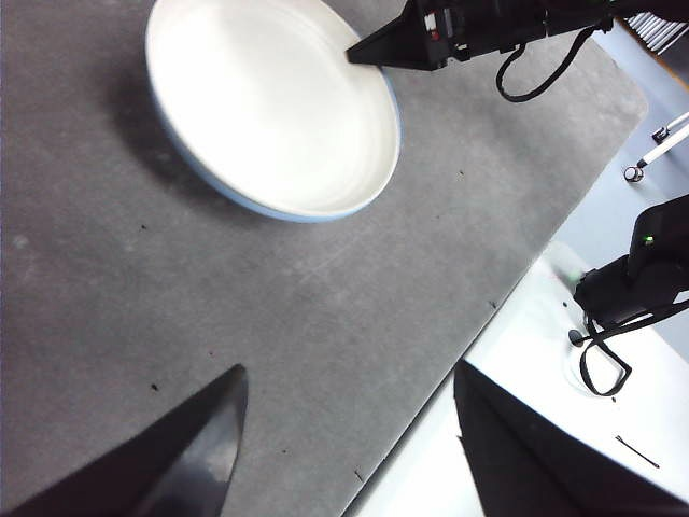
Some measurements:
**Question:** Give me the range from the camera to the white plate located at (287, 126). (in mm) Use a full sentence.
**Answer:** The distance between the lens and the white plate located at (287, 126) is 424 mm.

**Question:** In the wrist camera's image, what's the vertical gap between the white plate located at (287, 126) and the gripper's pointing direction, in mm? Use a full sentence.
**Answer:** Seen from the wrist camera, the white plate located at (287, 126) sits off the gripper axis vertically, at 30 mm up.

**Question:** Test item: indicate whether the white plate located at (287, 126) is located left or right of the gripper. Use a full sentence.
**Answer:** To bring the tool in line with the white plate located at (287, 126), nudge it left.

